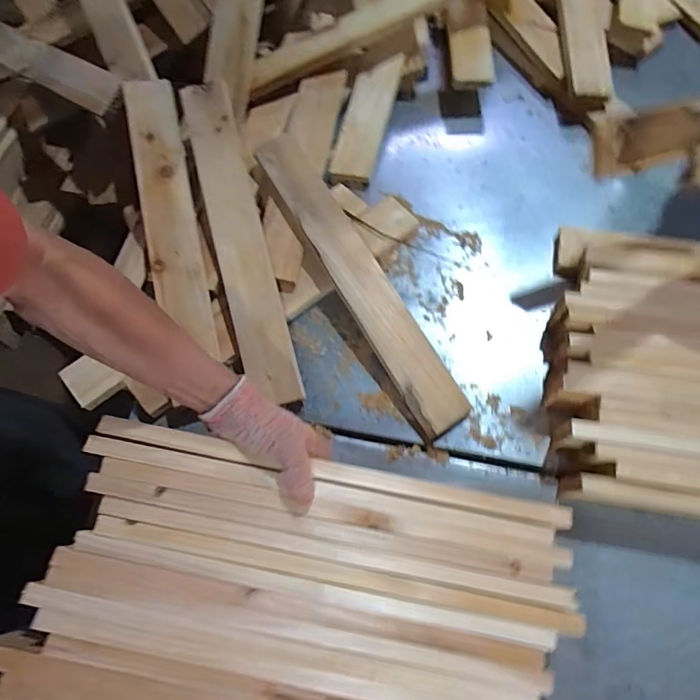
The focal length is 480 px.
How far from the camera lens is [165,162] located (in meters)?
0.71

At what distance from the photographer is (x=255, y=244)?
0.68 meters

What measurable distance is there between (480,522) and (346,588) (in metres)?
0.15

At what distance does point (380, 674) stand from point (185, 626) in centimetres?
19.1

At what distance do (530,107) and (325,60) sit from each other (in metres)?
0.36

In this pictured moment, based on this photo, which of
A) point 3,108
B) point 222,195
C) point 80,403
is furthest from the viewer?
point 3,108

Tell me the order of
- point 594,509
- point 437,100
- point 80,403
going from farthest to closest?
point 437,100 → point 80,403 → point 594,509

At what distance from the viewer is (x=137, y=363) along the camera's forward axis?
1.516 ft

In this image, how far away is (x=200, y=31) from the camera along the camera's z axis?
786 mm

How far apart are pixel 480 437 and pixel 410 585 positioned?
8.36 inches

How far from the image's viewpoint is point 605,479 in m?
0.53

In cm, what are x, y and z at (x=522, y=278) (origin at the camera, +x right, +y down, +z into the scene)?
(25.7, -10.6, 71.3)

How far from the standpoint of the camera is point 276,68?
79.9 centimetres

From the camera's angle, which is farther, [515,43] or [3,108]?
[3,108]

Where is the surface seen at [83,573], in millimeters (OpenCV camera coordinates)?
(-261, 219, 468)

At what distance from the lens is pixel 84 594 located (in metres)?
0.46

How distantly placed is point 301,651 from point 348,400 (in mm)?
291

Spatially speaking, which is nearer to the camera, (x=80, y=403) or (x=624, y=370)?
(x=624, y=370)

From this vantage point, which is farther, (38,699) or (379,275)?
(379,275)

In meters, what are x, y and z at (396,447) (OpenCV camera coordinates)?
(0.061, 0.127, 0.618)

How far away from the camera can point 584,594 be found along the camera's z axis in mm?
535

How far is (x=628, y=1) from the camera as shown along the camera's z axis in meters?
1.07

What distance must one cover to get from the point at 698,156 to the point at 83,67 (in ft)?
2.89
